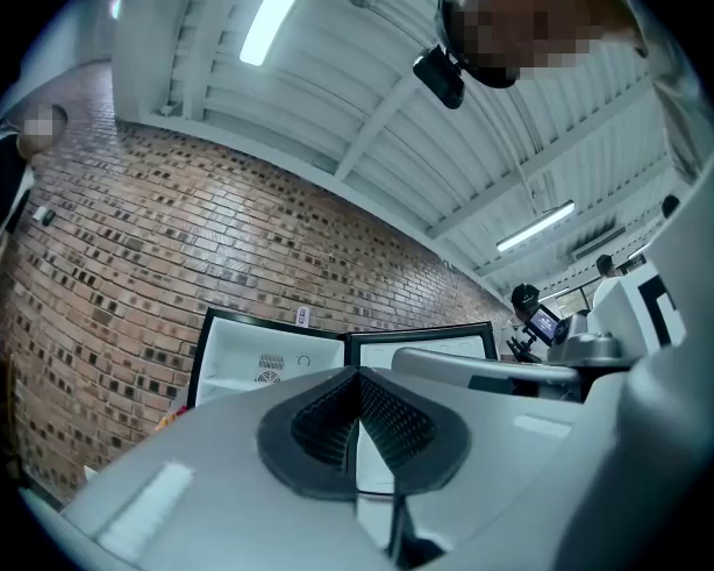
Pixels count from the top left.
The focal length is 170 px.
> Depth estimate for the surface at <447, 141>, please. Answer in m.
1.3 metres
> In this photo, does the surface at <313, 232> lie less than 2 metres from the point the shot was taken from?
Yes
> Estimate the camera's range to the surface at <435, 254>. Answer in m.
2.1 metres
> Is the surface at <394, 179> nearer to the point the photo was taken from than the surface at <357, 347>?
No
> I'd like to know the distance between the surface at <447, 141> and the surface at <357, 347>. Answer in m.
2.0 metres
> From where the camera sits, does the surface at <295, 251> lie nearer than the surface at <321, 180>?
Yes
